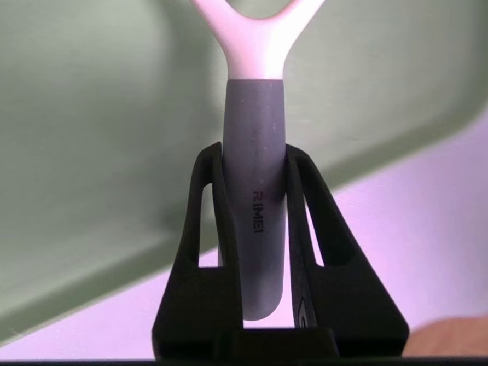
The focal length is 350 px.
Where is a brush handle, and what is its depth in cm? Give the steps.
Pixel: (254, 110)
Endpoints: (254, 80), (254, 320)
Apparent size = 320 − 80 = 240 px
Physical size ≈ 8.1 cm
Distance from the camera = focal length × physical size ÷ apparent size = 350 × 8.1 ÷ 240 = 11.8 cm
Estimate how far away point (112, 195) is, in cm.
15.3
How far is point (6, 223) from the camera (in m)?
0.146
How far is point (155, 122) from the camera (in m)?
0.147
